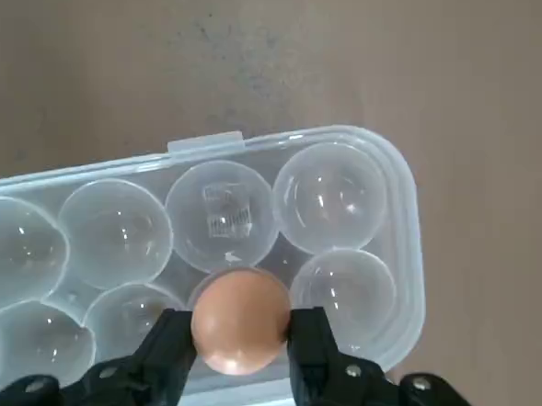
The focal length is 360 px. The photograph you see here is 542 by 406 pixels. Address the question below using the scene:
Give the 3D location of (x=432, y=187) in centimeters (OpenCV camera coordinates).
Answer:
(8.4, -0.8, 18.5)

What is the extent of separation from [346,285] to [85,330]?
126mm

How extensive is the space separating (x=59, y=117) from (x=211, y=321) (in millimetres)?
129

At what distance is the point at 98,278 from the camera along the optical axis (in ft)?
0.529

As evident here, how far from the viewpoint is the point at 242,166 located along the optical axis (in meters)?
0.154

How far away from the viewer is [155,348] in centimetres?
10.9

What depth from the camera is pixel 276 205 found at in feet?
0.530

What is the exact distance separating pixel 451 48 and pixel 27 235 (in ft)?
0.728

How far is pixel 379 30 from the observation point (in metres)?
0.176

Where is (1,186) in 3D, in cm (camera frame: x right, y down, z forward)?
(-11.2, -0.7, 14.6)

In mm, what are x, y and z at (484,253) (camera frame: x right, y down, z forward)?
(115, 27, 190)

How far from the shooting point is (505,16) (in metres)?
0.177

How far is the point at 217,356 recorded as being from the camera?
122mm

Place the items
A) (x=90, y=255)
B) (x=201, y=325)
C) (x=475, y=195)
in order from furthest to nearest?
(x=475, y=195)
(x=90, y=255)
(x=201, y=325)

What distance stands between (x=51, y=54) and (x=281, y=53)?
0.111 meters

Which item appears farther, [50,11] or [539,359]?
[539,359]

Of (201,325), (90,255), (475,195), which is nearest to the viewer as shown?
(201,325)

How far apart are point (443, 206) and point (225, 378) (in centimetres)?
14.0

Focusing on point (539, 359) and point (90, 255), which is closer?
point (90, 255)

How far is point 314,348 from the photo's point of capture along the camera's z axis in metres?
0.110

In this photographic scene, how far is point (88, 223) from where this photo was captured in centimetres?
15.8

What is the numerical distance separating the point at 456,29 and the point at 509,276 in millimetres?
132
